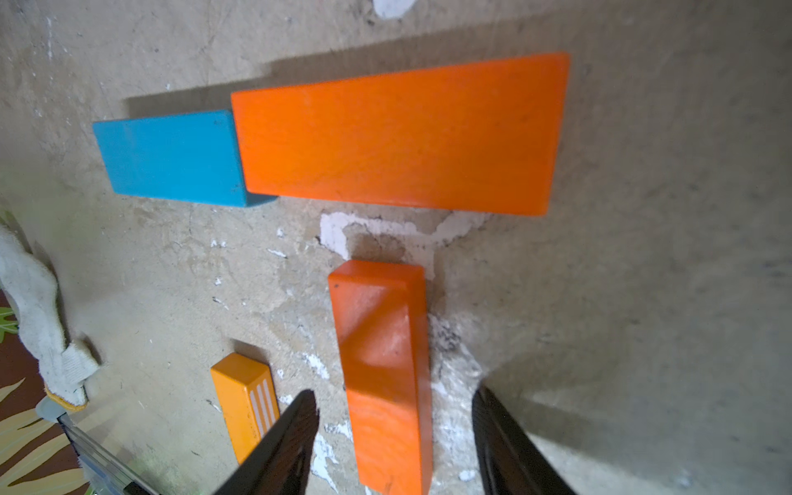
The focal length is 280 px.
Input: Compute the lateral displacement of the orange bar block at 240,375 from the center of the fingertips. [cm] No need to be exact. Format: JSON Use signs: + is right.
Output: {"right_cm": -8}
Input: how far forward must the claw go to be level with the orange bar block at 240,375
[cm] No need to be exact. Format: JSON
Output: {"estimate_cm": 3}
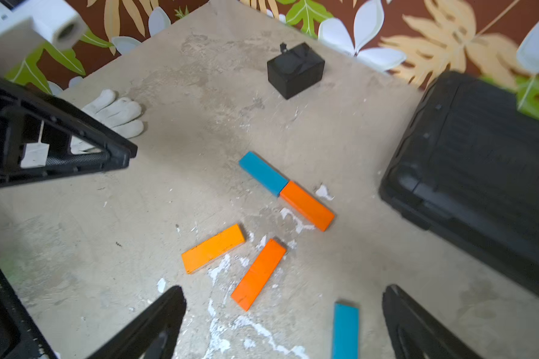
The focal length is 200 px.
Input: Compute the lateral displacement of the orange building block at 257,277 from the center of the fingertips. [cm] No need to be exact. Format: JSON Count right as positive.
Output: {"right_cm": -4}
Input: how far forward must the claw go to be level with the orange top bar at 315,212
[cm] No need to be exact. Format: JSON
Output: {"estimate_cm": 20}
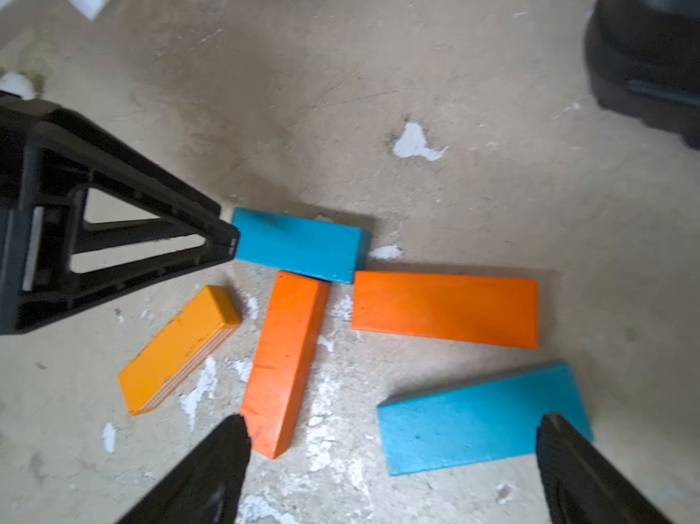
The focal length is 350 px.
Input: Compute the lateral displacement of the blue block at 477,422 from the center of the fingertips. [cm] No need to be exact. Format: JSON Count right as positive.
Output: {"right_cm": 4}
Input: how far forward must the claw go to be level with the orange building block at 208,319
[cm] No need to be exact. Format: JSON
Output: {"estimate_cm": 10}
